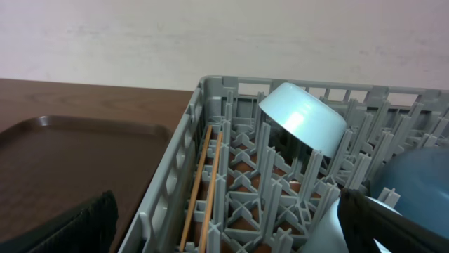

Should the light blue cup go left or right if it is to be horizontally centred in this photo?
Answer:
left
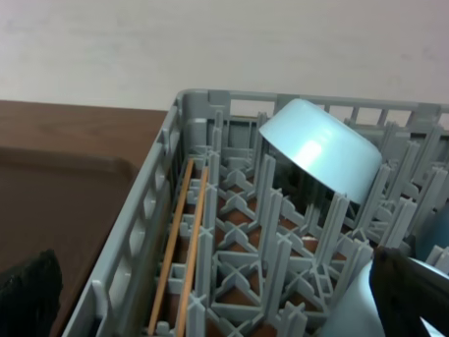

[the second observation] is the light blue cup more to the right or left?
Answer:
right
